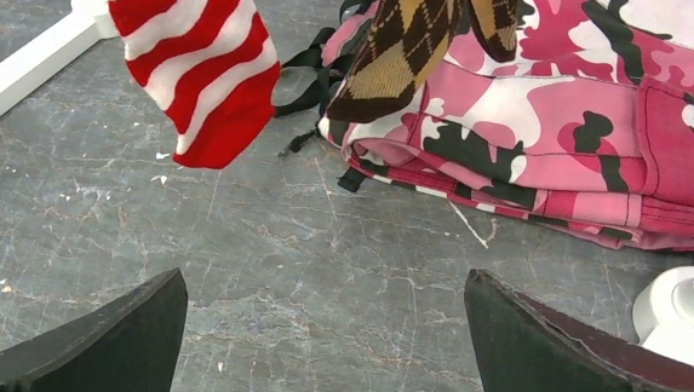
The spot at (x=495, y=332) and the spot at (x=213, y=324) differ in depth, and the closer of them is the spot at (x=495, y=332).
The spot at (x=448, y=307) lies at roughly 12.8 inches from the camera.
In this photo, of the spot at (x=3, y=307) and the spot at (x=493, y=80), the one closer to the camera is the spot at (x=3, y=307).
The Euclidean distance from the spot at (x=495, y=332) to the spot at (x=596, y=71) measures 13.5 inches.
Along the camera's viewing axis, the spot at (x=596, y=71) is 15.9 inches out.
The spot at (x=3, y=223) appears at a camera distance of 14.7 inches.
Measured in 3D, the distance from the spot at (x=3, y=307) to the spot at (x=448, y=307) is 11.4 inches.
